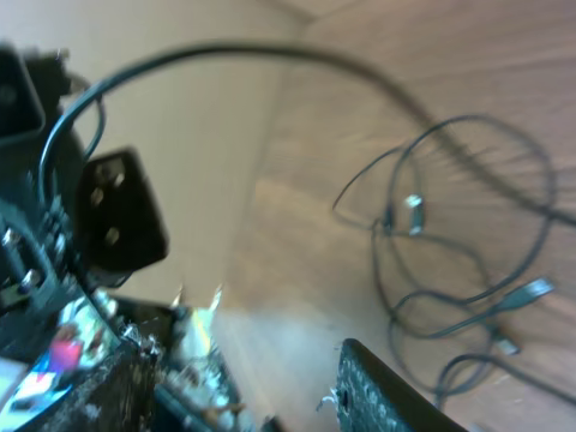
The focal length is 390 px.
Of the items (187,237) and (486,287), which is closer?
(486,287)

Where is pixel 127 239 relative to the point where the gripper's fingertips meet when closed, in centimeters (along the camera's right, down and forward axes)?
(-7.7, -2.2, 10.8)

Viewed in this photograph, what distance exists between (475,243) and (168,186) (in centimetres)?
68.6

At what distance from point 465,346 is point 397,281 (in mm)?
114

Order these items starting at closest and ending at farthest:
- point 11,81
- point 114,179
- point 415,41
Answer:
point 11,81 < point 114,179 < point 415,41

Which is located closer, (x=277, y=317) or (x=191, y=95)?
(x=277, y=317)

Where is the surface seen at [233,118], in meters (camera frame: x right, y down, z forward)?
(-0.133, -0.236, 0.933)

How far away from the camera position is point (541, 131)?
0.391 meters

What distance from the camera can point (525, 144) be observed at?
0.401 metres

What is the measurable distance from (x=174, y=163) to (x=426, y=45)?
58.3 centimetres

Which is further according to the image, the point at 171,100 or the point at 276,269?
the point at 171,100

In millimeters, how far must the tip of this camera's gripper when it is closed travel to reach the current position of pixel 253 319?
727

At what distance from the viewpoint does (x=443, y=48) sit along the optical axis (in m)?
0.528

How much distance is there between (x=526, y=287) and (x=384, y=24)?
0.485m

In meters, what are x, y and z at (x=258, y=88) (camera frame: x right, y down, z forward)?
(-0.073, -0.310, 0.941)

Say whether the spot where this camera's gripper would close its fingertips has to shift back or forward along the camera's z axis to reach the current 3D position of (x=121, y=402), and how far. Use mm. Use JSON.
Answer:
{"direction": "back", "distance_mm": 25}

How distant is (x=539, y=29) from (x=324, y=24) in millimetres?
520

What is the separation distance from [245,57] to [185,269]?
0.536 metres

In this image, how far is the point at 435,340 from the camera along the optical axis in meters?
0.432

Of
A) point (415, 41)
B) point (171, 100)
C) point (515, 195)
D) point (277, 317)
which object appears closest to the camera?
point (515, 195)

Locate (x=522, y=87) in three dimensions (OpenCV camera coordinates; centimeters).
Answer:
(23.8, -13.2, 41.8)

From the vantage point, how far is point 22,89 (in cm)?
16.8

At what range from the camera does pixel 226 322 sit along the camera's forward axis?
3.006ft

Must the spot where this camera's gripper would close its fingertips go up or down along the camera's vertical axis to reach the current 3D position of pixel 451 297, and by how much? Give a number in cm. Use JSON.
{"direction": "down", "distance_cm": 5.1}

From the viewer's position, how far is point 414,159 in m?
0.525

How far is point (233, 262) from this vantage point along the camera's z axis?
38.19 inches

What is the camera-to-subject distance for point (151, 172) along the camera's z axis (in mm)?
878
